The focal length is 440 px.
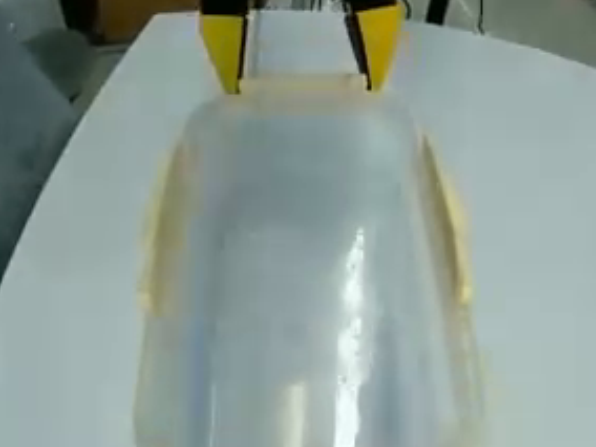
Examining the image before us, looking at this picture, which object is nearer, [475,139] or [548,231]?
[548,231]

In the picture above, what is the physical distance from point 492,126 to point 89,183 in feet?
1.193

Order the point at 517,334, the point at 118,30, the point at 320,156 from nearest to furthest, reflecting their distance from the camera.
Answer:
1. the point at 320,156
2. the point at 517,334
3. the point at 118,30

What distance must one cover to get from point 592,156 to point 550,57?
22.9 centimetres

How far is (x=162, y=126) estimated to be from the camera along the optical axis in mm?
369

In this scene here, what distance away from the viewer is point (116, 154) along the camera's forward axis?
1.135ft

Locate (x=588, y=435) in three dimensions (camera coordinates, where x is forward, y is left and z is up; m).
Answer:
(0.209, -0.183, -0.126)

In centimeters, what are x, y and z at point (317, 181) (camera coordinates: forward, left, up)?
(22.5, -1.0, 2.1)

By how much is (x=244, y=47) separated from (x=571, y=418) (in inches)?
11.18

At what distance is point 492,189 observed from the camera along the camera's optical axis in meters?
0.337

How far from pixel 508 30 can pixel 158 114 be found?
279.6 centimetres

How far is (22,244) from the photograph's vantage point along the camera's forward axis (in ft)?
0.935

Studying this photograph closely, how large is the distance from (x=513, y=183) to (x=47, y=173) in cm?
40.5

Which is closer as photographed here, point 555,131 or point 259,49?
point 555,131

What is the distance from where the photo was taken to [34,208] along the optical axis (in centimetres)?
30.8

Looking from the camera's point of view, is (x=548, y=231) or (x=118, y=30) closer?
(x=548, y=231)

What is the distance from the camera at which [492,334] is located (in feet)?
0.831

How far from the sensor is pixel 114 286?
0.265 metres

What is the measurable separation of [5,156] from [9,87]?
0.063m

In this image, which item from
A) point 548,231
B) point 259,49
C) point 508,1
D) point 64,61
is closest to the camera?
point 548,231

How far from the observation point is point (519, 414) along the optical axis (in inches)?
8.64

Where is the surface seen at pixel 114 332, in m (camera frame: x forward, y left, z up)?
(0.244, 0.111, -0.063)

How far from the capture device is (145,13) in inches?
72.53
